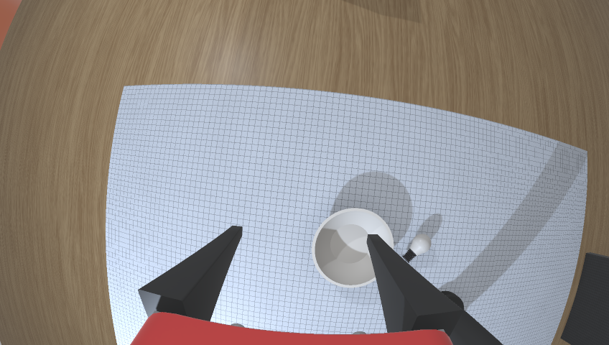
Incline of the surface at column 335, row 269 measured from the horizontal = 47 degrees
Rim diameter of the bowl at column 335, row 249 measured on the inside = 4.4 inches
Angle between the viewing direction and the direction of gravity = 3 degrees
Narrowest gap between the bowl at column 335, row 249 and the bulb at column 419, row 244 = 1.1 inches
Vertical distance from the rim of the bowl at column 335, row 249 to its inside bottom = 1.3 inches
